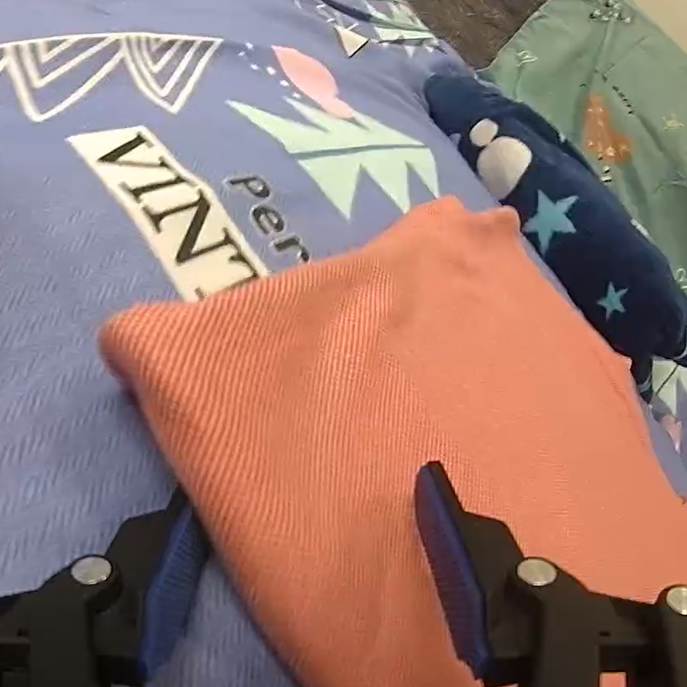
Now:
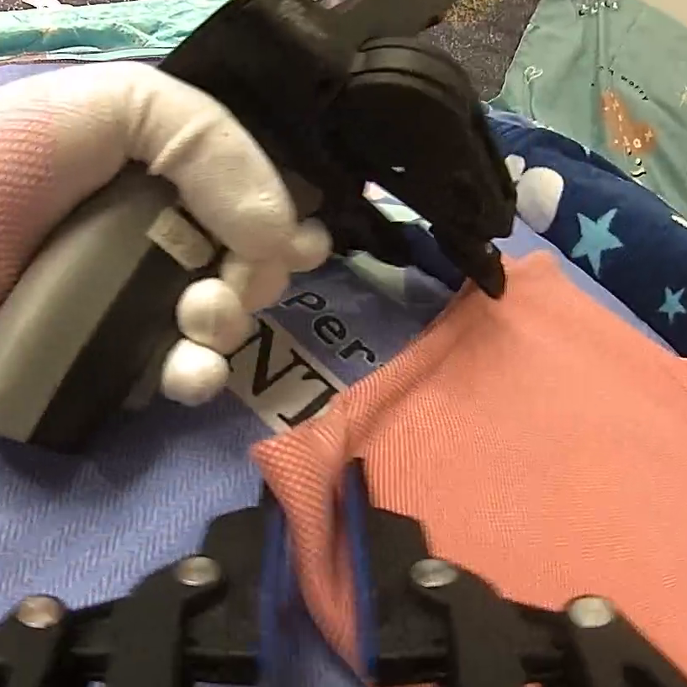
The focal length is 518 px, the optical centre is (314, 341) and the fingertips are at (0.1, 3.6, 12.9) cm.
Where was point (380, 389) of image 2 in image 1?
[308, 290]
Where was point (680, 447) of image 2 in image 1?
[595, 434]
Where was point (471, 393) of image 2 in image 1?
[396, 313]
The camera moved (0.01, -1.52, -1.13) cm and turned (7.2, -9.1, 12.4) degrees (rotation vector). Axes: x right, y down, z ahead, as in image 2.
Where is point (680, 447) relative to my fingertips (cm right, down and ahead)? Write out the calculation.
Same point in image 1: (595, 434)
Lens distortion: too large to triangulate
Depth by eye: about 20.8 cm
Right of the camera: about 18.4 cm
Down from the camera: about 5.4 cm
Offset = (right, down, depth) - fingertips = (18.4, 5.4, 20.8) - (0.1, 3.6, 12.9) = (18.3, 1.8, 7.9) cm
If I closed now, would that point be between the fingertips? no
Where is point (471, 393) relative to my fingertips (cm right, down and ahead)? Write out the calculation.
Same point in image 1: (396, 313)
Lens distortion: small
With the camera's turn undone = (396, 313) rotated by (-7.2, 9.1, -12.4) degrees = (481, 351)
Shift in y = 351 - 393 = -42 px
Pixels from centre = 351 - 341 = 10 px
Depth = (focal length * move down - pixels from centre * move ahead) / shift = (518 * (-1.52) - 10 * (-1.13)) / (-42) = (-787.36 - (-11.3)) / (-42) = -776.06 / (-42) = 18.5 cm
Right of the camera: about 5.8 cm
Down from the camera: about 1.9 cm
Offset = (right, down, depth) - fingertips = (5.8, 1.9, 18.5) - (0.1, 3.6, 12.9) = (5.7, -1.7, 5.6) cm
If I closed now, would that point be between the fingertips? no
